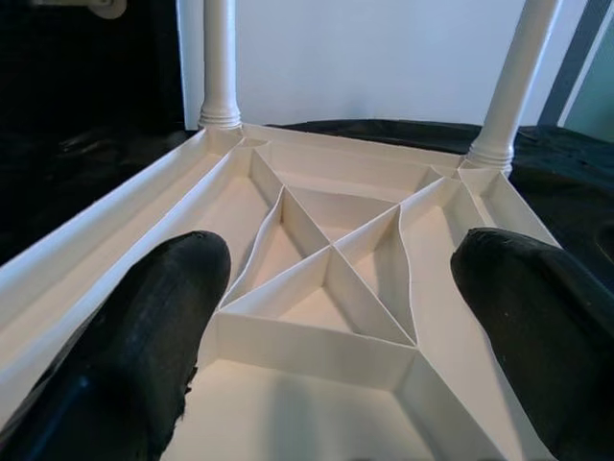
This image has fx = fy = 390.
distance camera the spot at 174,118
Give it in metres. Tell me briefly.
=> 0.622m, roughly.
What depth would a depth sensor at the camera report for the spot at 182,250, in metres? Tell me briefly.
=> I'd estimate 0.081m.
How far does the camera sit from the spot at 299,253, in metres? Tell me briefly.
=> It's roughly 0.282m from the lens.
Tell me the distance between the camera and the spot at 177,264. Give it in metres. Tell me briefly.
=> Depth: 0.075m.
